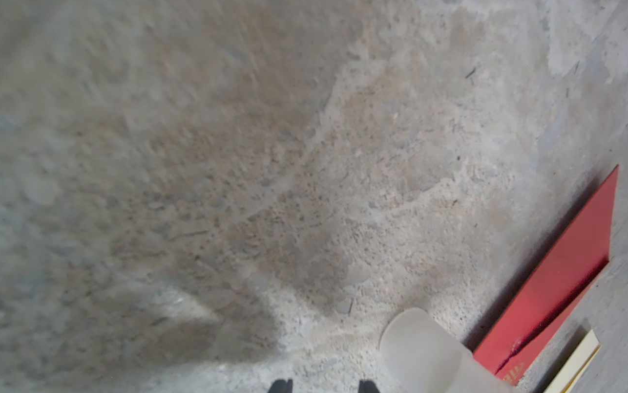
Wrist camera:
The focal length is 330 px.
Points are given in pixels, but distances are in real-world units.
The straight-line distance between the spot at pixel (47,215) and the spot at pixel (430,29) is 9.4 cm.
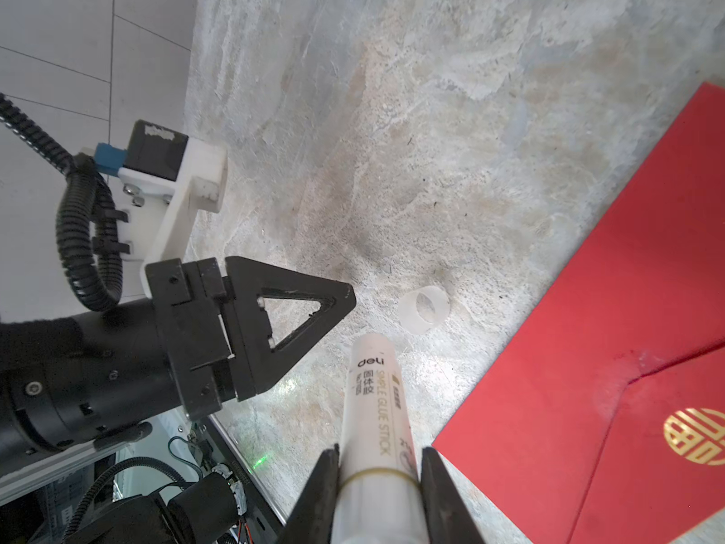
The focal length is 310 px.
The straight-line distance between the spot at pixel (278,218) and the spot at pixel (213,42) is 17.6 cm.
